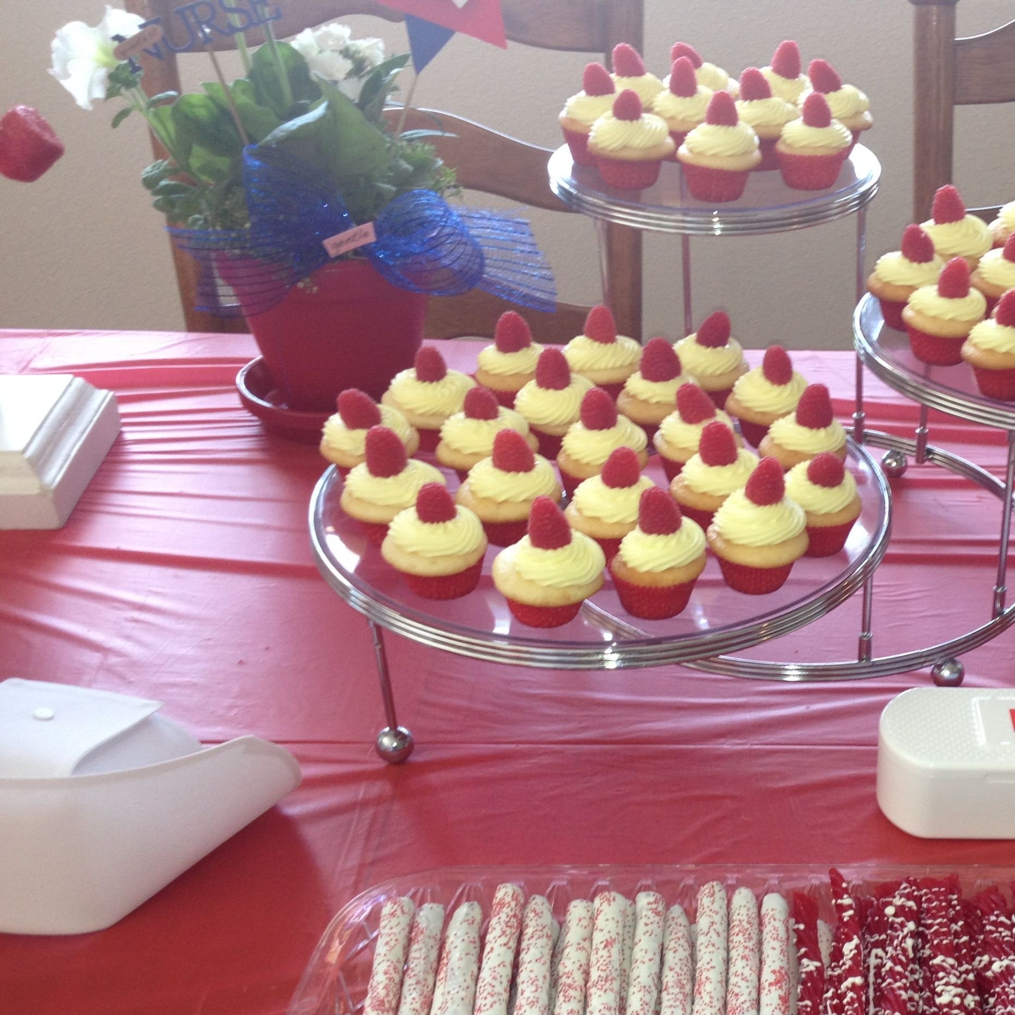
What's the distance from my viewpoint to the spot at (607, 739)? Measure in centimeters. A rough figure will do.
Approximately 109 centimeters
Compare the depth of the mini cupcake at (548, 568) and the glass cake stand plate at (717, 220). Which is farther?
The glass cake stand plate
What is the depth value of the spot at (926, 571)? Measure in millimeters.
Approximately 1236 millimeters
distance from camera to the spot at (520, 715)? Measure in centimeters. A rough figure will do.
Approximately 111 centimeters
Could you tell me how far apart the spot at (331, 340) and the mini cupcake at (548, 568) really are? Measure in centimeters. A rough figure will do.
Approximately 37 centimeters
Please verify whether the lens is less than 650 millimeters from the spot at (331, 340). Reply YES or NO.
NO
